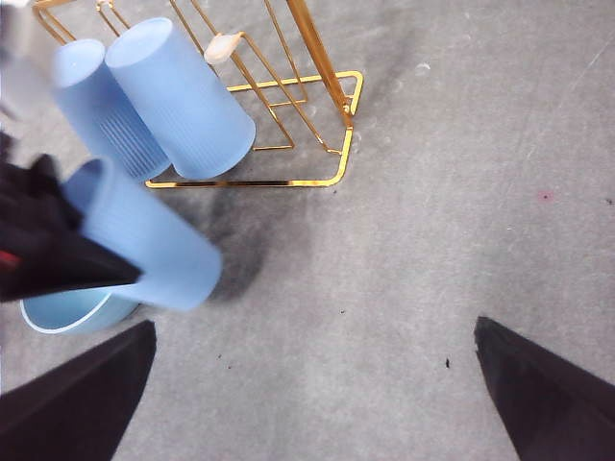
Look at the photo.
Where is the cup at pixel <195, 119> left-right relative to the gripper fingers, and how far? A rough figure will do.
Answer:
Something like 9 cm left.
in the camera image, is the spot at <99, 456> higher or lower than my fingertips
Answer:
The spot at <99, 456> is lower in the camera image.
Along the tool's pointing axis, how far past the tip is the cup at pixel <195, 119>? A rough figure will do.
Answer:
About 24 cm.
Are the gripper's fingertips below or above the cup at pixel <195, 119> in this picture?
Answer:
In the picture, the gripper's fingertips are below the cup at pixel <195, 119>.
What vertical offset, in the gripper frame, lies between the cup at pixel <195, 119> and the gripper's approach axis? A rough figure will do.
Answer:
The cup at pixel <195, 119> is 3 cm up.
